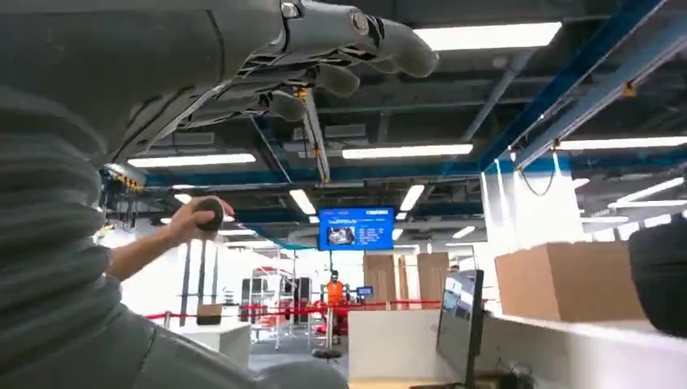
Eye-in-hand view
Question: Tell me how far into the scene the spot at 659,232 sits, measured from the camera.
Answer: It's roughly 32.4 cm from the lens.

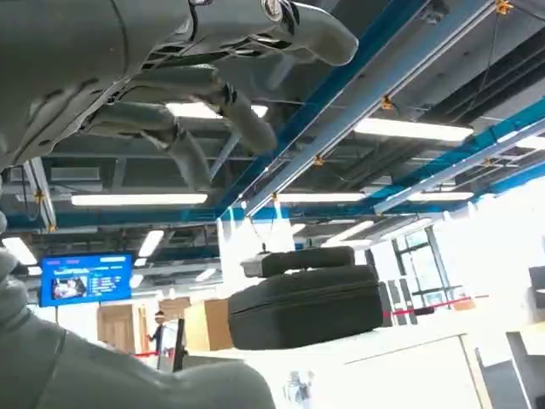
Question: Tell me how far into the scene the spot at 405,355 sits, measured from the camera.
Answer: It's roughly 44.1 cm from the lens.

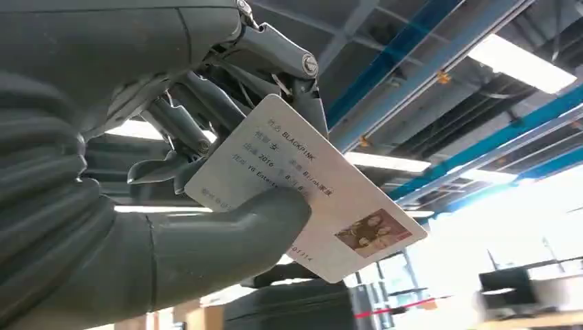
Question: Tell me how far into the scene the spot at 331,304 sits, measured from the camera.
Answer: It's roughly 55.8 cm from the lens.

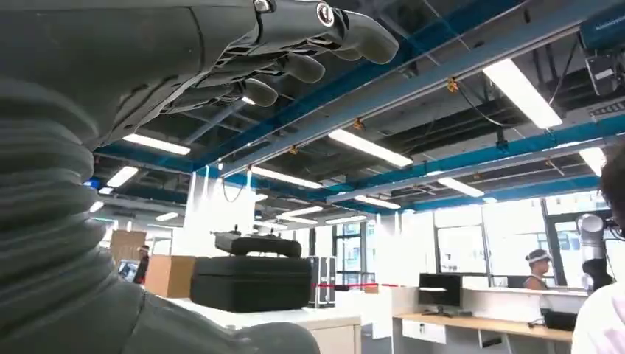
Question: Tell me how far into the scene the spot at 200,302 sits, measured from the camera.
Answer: It's roughly 73.8 cm from the lens.

